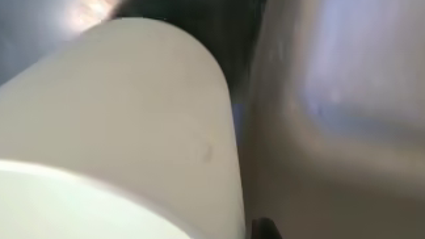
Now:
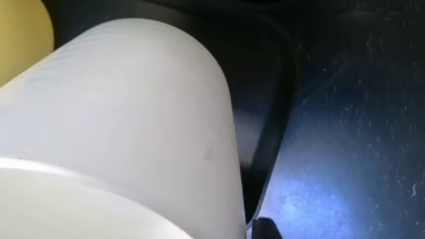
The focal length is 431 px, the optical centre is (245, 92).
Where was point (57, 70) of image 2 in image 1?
moved
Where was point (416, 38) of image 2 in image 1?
out of view
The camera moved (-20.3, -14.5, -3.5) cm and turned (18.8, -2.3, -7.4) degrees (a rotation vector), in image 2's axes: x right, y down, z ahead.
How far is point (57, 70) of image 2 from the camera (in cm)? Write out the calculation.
In image 1: it moved, so can't triangulate
Depth ≈ 10.0 cm
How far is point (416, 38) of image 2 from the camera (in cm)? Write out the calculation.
In image 1: out of view, so can't triangulate
Depth ≈ 16.8 cm
